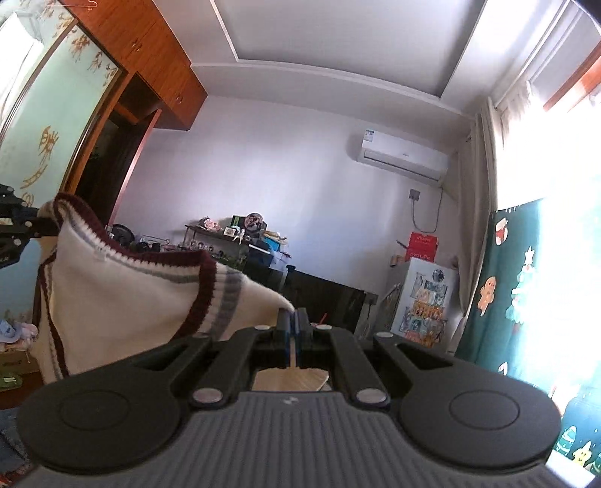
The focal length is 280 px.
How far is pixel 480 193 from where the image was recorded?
56.19 inches

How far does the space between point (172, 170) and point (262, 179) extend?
0.95 metres

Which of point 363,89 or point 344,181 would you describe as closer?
point 363,89

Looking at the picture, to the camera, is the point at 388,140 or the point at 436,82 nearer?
the point at 436,82

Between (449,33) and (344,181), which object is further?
(344,181)

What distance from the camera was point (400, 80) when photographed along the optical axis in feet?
5.88

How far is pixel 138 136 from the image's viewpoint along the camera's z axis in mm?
2240

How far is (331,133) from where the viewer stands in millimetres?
2409

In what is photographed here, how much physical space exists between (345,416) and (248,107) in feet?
9.70

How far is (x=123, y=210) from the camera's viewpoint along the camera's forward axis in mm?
2498

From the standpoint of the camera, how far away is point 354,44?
5.268 feet

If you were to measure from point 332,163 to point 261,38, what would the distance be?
4.142 ft

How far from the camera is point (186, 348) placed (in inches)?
3.00

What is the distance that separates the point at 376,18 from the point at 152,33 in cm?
175.1

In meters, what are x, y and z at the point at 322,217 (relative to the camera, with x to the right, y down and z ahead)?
(0.269, -0.237, 2.264)

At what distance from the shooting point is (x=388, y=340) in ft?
0.27

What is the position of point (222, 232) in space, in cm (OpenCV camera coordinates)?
(-53.8, -11.9, 221.5)

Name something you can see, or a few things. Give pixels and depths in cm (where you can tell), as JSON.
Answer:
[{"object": "air conditioner", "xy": [404, 156], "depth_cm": 212.5}, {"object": "wooden wardrobe", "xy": [158, 64], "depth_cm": 184.8}, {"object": "cluttered shelf", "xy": [233, 233], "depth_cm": 217.3}, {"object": "small white fridge", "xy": [425, 297], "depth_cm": 148.2}, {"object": "vest", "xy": [124, 300]}]
